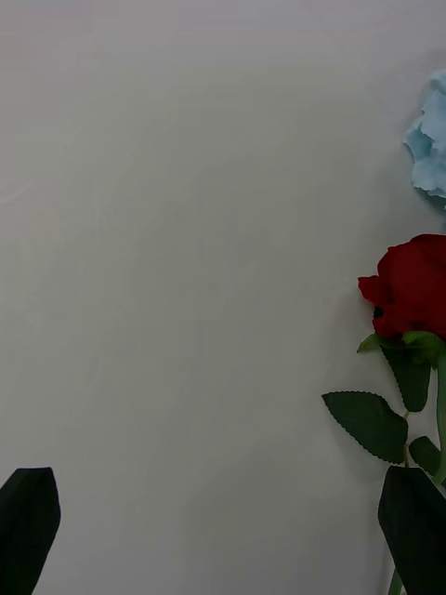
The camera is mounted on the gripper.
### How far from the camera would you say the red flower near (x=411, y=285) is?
18.4 cm

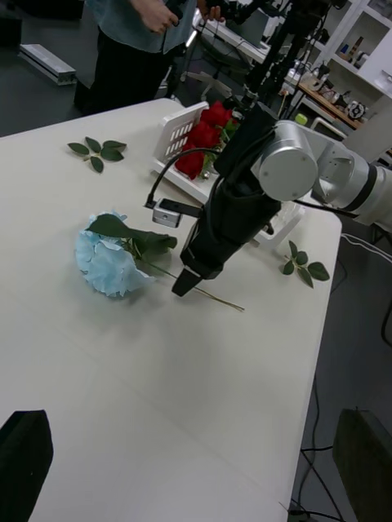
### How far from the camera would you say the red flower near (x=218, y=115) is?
77.9 cm

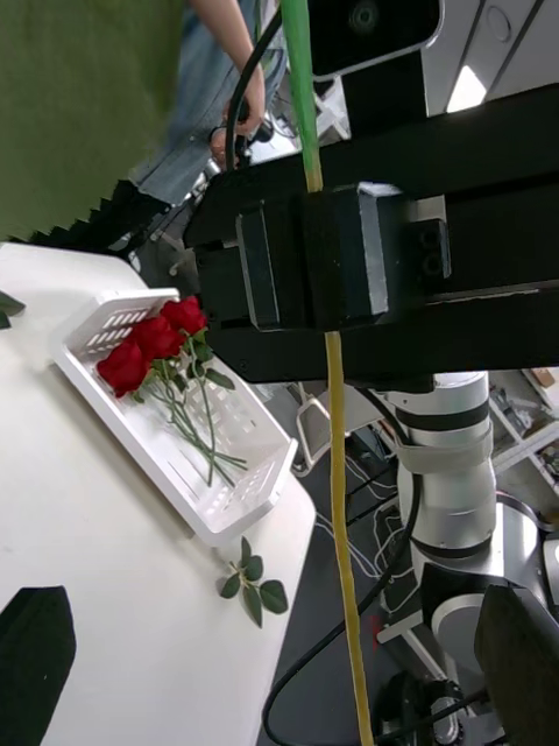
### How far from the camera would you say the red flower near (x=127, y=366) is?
65.8 cm

